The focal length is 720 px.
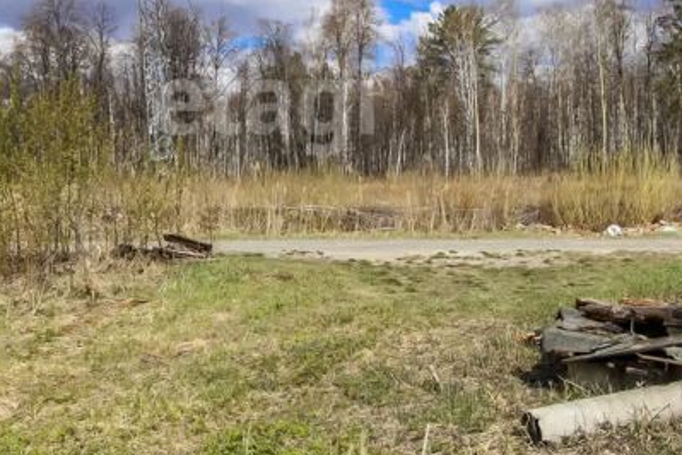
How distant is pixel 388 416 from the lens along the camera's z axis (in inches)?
175

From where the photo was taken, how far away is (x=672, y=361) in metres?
4.69

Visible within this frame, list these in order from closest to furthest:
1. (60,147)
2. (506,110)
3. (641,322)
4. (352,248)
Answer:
(641,322) < (60,147) < (352,248) < (506,110)

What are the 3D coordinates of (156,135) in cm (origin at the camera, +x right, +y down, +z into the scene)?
(-504, -251, 1900)

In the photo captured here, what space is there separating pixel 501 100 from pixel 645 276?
3541 cm

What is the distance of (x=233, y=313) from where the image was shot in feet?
23.6

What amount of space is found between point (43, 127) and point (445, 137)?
33768mm

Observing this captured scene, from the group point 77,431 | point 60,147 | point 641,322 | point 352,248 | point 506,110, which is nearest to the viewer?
point 77,431

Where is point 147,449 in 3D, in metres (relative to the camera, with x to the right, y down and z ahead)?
(-1.05, 1.15, 4.01)

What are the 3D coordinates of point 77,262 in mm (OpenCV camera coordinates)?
(-3290, 409, 8845)

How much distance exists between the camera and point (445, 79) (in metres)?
44.3

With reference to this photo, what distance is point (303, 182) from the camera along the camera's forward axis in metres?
18.0

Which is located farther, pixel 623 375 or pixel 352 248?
pixel 352 248

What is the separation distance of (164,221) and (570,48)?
40504 mm

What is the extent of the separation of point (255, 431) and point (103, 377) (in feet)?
5.46

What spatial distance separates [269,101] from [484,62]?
13.5m

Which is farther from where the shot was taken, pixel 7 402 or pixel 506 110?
pixel 506 110

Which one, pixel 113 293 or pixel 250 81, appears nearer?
pixel 113 293

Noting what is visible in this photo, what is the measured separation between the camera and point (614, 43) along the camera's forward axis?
142ft

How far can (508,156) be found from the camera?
45.5m

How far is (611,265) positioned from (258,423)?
7.45 metres

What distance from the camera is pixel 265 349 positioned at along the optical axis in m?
5.93

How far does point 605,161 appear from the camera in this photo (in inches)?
678
